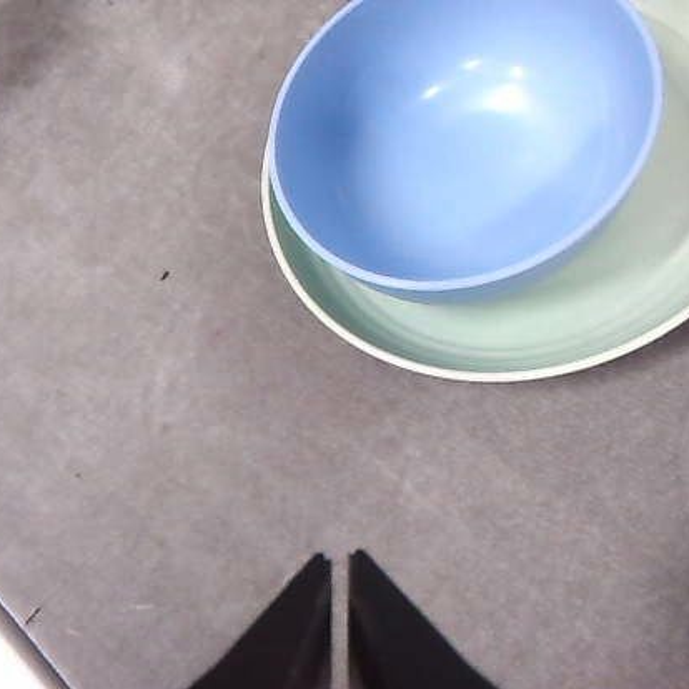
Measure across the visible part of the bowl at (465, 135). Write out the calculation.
Actual span ≈ 13.1 cm
Edge pixels: (270, 150), (648, 150)
Span in pixels = 648 - 270 = 378 px
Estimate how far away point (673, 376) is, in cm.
26.8
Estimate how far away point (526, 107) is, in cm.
30.7
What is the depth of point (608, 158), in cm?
27.5
